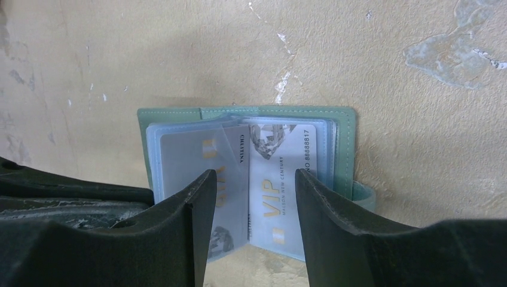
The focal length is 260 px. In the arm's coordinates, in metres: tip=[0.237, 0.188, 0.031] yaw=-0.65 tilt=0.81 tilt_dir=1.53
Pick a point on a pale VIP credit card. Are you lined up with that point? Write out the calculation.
Pale VIP credit card: pixel (282, 143)
Where the gripper would land if lowered vertically: (268, 166)
Error right in the image: about 0.009 m
Error up in the image: about 0.016 m
Image right, in the arm's axes = (cos(yaw), sin(yaw)) = (cos(-0.65), sin(-0.65)) = (0.796, -0.605)
Image up, in the arm's axes = (-sin(yaw), cos(yaw)) = (0.605, 0.796)
Move = error right * image right + error up * image up = 0.009 * (0.796, -0.605) + 0.016 * (0.605, 0.796) = (0.017, 0.007) m
New position = tip + move = (0.237, 0.188) + (0.017, 0.007) = (0.254, 0.195) m
Length of the move = sqrt(0.017^2 + 0.007^2) = 0.018 m
Lined up (within 0.02 m)? 0.018 < 0.02, so yes
